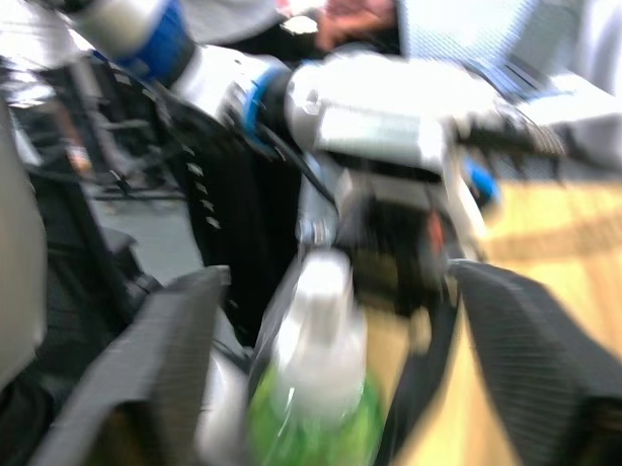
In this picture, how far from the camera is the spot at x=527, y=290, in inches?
Around 3.2 inches
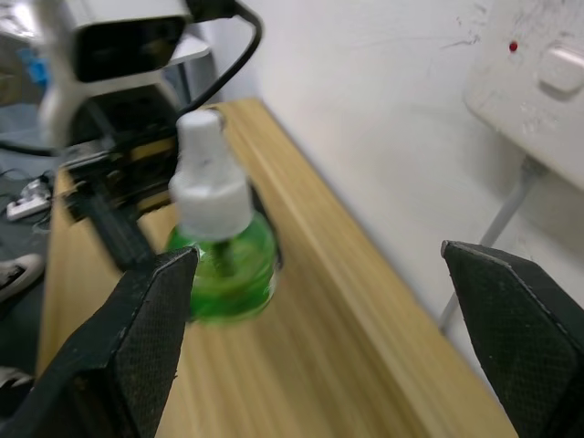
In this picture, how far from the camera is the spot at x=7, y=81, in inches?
Around 7.7 inches
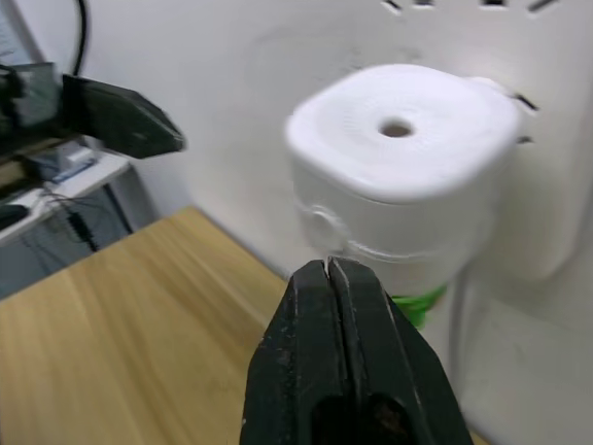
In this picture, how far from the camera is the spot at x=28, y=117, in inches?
Around 6.7 inches
